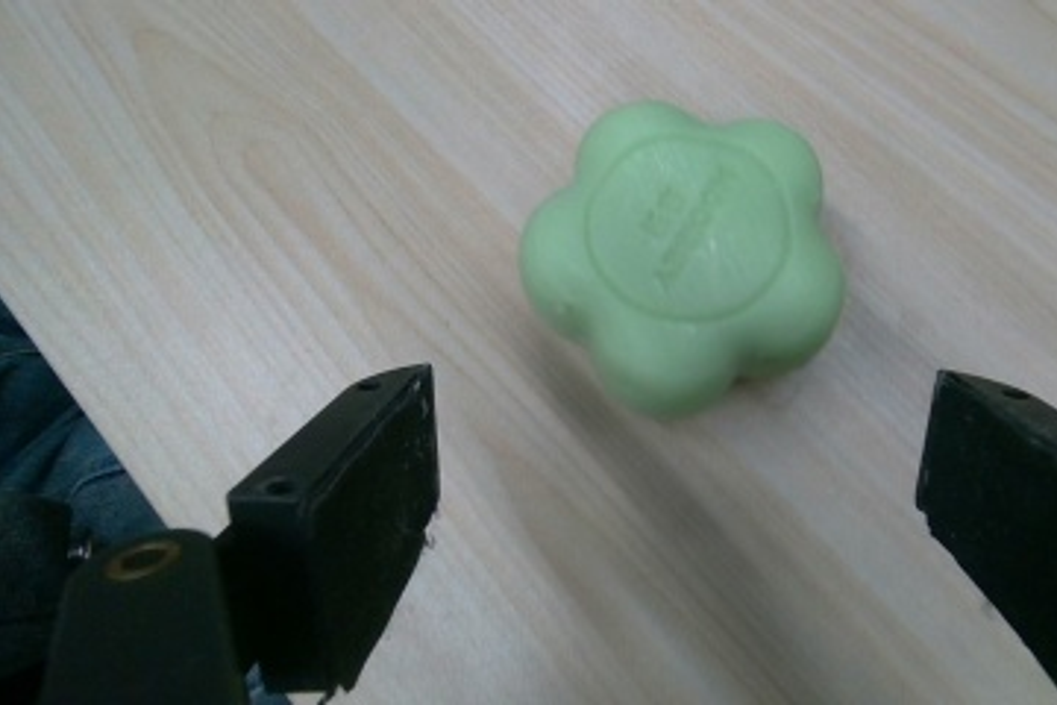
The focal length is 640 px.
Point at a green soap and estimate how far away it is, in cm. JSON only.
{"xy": [682, 274], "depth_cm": 11.6}
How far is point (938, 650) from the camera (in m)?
0.133
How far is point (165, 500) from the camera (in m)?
0.148
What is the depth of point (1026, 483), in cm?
7.4
